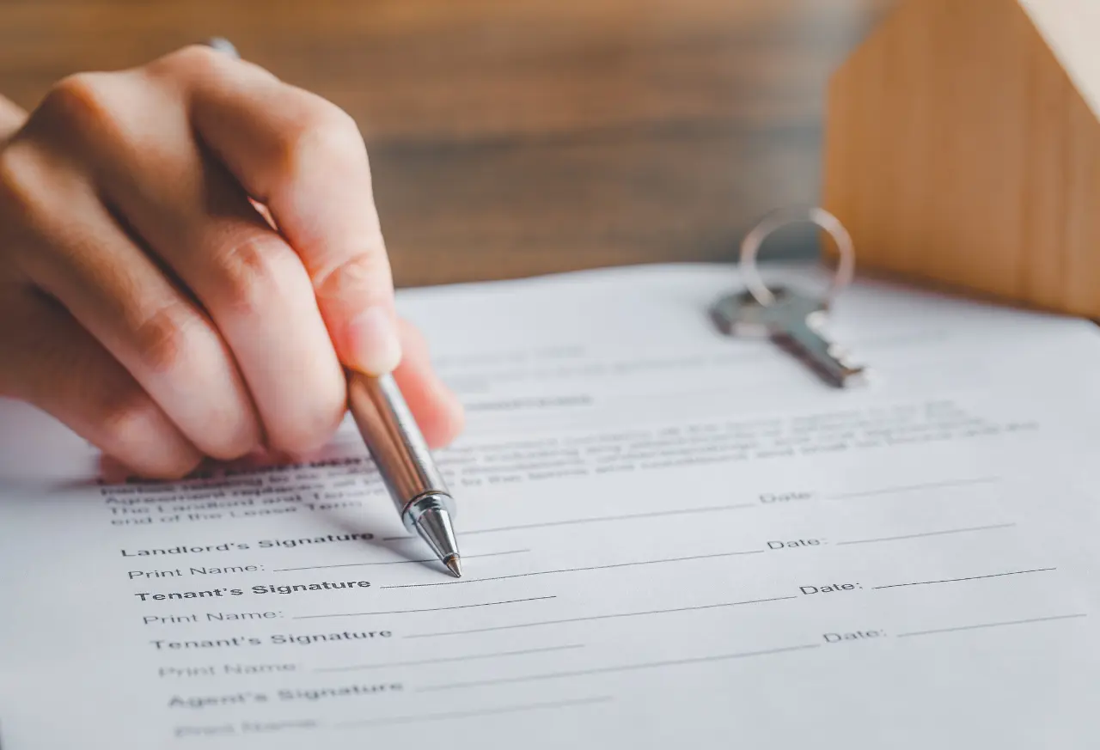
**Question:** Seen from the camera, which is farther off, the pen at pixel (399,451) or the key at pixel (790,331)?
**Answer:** That's the key.

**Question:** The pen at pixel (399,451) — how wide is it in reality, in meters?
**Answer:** Close to 0.010 meters.

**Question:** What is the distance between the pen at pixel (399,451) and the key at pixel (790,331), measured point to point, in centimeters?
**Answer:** It's about 11.7 centimeters.

